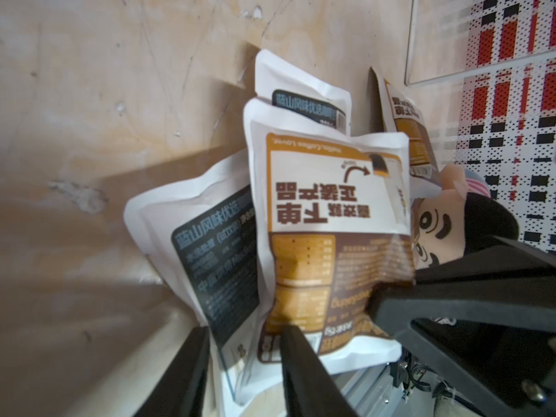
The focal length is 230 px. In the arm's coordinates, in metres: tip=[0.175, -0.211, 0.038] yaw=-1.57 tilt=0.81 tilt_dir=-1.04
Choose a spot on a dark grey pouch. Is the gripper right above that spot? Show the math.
Dark grey pouch: at (213, 259)
Where the gripper would land: (244, 338)
Error right in the picture: about -0.005 m
Error up in the picture: about 0.028 m
Picture right, in the arm's axes = (cos(yaw), sin(yaw)) = (cos(-1.57), sin(-1.57)) = (0.001, -1.000)
Picture up, in the arm's axes = (-sin(yaw), cos(yaw)) = (1.000, 0.001)
Move = error right * picture right + error up * picture up = -0.005 * (0.001, -1.000) + 0.028 * (1.000, 0.001) = (0.028, 0.005) m
New position = tip + move = (0.175, -0.211) + (0.028, 0.005) = (0.203, -0.206) m
Length of the move = sqrt(0.028^2 + 0.005^2) = 0.028 m
Lined up (within 0.02 m)? 0.028 >= 0.02, so no
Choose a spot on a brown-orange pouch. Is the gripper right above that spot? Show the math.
Brown-orange pouch: at (321, 216)
Where the gripper would land: (244, 338)
Error right in the picture: about 0.028 m
Error up in the picture: about 0.046 m
Picture right, in the arm's axes = (cos(yaw), sin(yaw)) = (cos(-1.57), sin(-1.57)) = (0.001, -1.000)
Picture up, in the arm's axes = (-sin(yaw), cos(yaw)) = (1.000, 0.001)
Move = error right * picture right + error up * picture up = 0.028 * (0.001, -1.000) + 0.046 * (1.000, 0.001) = (0.046, -0.028) m
New position = tip + move = (0.175, -0.211) + (0.046, -0.028) = (0.221, -0.239) m
Length of the move = sqrt(0.046^2 + (-0.028)^2) = 0.054 m
Lined up (within 0.02 m)? 0.054 >= 0.02, so no
